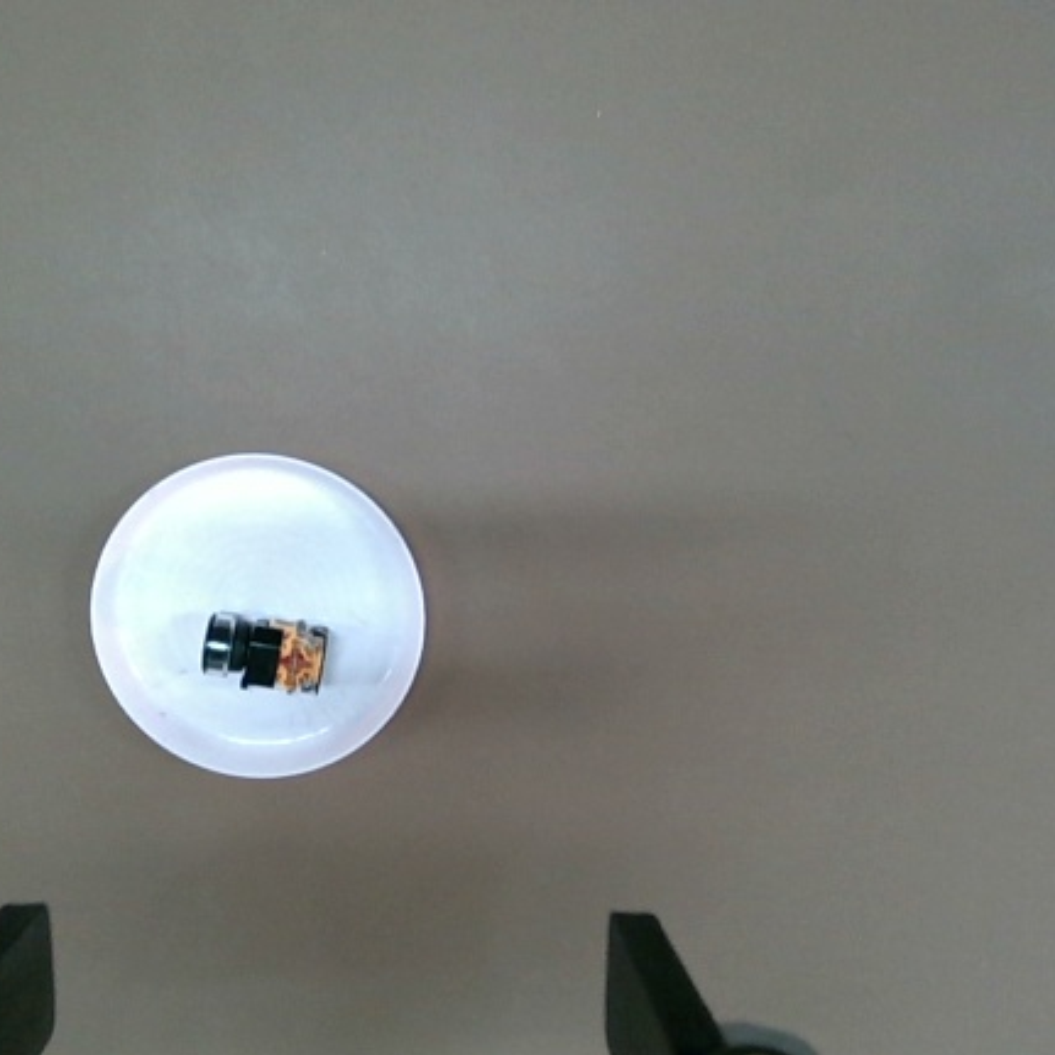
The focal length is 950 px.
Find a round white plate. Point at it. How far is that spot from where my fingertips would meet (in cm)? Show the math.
Where the fingertips would meet: at (337, 936), depth ≈ 16.4 cm
Round white plate: at (260, 537), depth ≈ 52.8 cm
Forward = object depth - fingertip depth = 52.8 - 16.4 = 36.4 cm
Right of the fingertips ≈ -6.7 cm
Down from the fingertips ≈ -9.0 cm
Total distance = sqrt(forward^2 + right^2 + down^2) = sqrt(36.4^2 + (-6.7)^2 + (-9.0)^2) = 38.1 cm
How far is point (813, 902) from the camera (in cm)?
58.8
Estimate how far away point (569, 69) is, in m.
0.486
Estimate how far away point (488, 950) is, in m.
0.591
